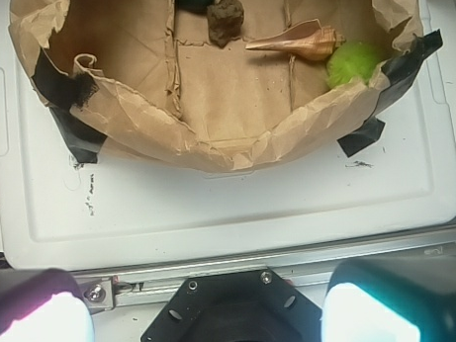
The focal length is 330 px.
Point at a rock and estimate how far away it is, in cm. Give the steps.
Position in the image: (226, 19)
Edge pixels: (208, 20), (243, 20)
Span in the image = 243 - 208 = 35 px
True span ~ 3.0 cm
Distance = focal length * true span / span in the image = 330 * 3.0 / 35 = 28.3 cm
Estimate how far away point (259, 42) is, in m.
0.27
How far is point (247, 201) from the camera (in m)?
0.28
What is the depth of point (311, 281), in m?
0.28
